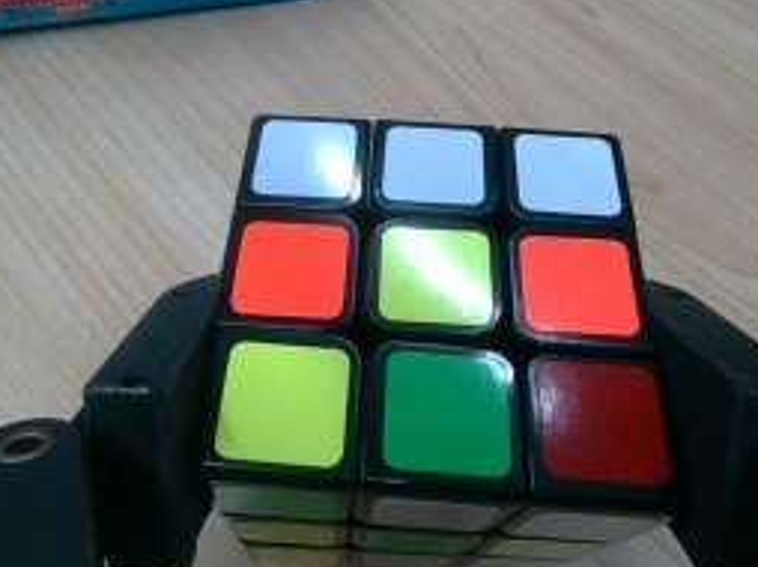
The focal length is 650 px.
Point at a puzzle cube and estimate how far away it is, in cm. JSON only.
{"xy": [437, 437], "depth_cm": 6.7}
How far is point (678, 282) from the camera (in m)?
0.197
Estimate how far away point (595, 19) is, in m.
0.267
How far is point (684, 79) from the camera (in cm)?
25.1
